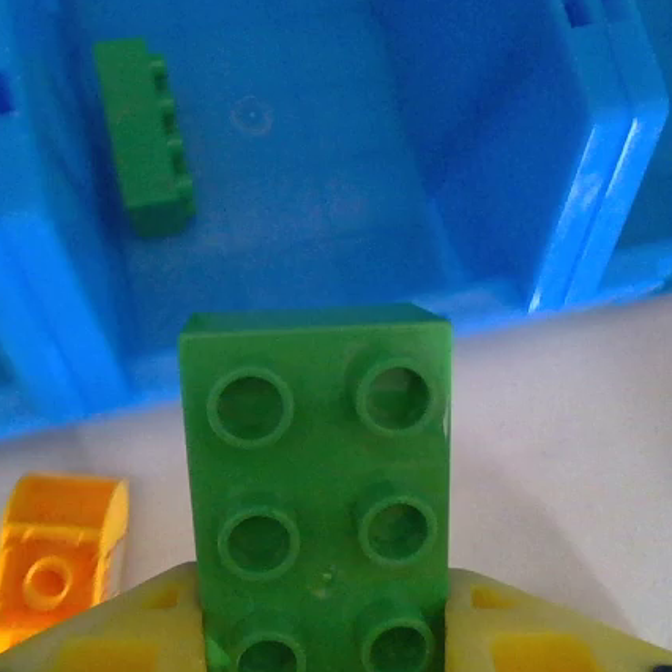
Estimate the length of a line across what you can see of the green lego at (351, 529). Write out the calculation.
Real size ≈ 3.1 cm
Endpoints: (196, 529), (447, 529)
Apparent size = 447 - 196 = 251 px
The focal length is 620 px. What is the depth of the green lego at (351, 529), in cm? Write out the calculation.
Depth = focal length * real size / apparent size = 620 * 3.1 / 251 = 7.7 cm
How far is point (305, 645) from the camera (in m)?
0.078
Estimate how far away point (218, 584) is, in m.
0.076
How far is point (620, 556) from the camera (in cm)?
25.2
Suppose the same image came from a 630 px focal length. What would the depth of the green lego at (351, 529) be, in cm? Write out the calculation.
Depth = focal length * real size / apparent size = 630 * 3.1 / 251 = 7.8 cm
